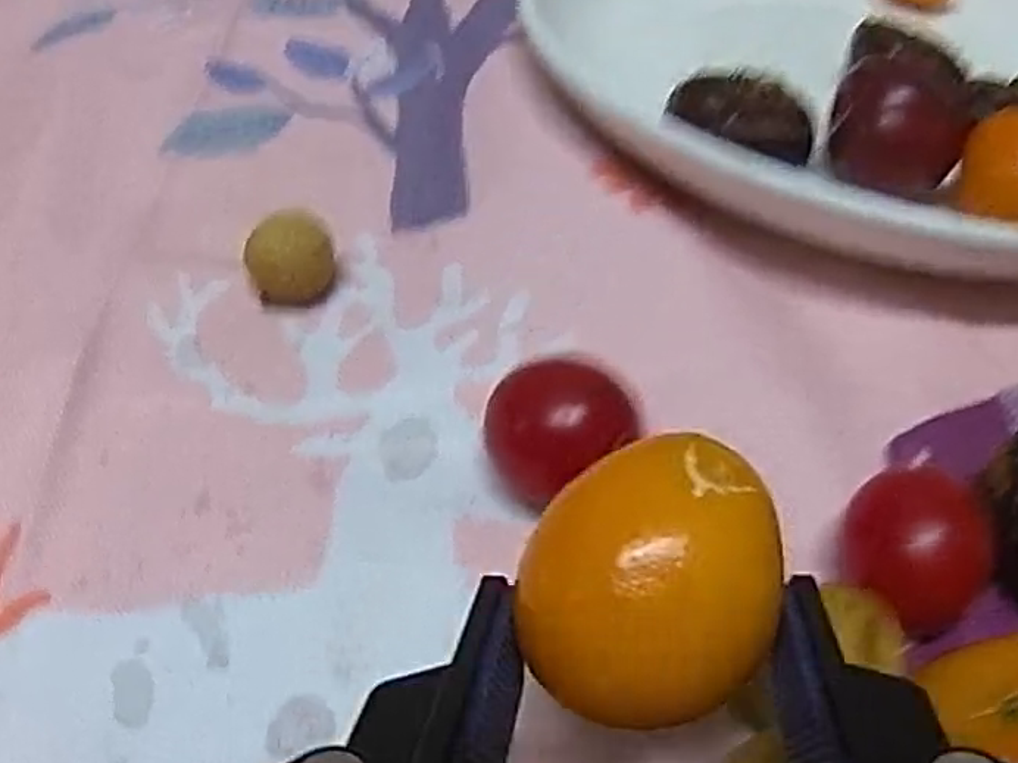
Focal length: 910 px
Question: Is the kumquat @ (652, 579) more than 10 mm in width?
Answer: yes

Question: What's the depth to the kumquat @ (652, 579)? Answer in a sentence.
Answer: From the viewpoint of this photo, the kumquat @ (652, 579) is 10.4 cm away.

